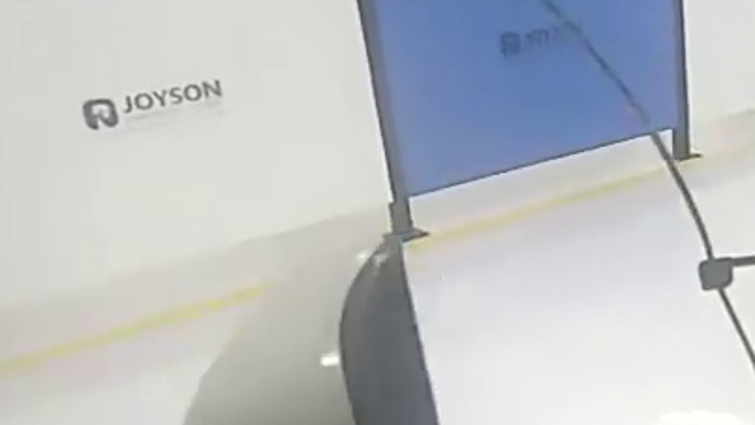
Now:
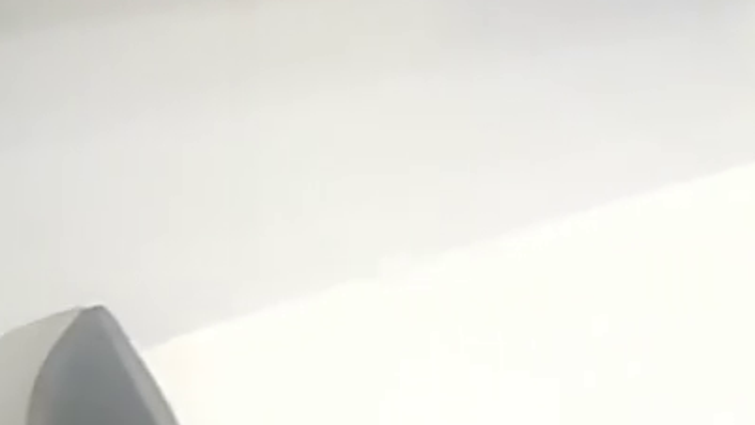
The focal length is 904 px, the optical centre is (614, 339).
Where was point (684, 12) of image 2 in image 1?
[631, 272]
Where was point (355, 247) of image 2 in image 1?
out of view
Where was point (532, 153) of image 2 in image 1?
out of view
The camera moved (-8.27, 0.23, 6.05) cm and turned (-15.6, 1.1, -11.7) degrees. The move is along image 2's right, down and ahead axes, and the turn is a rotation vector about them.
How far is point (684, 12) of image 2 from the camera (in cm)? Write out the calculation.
Match in image 1: (631, 272)
Lens distortion: small
With the camera's turn undone = (631, 272) rotated by (15.6, -1.1, 11.7) degrees = (654, 18)
Disparity in x = 654 − 684 = -30 px
Pixels from centre = 654 − 614 = 40 px
Depth = (focal length × move right − pixels from centre × move ahead) ÷ disparity = (904 × (-8.27) − 40 × 6.05) ÷ (-30) = (-7476.08 − 242) ÷ (-30) = -7718.08 ÷ (-30) = 257.3 cm
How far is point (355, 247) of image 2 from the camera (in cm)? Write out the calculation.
Match in image 1: out of view, so can't triangulate
Depth by eye ≈ 162.2 cm
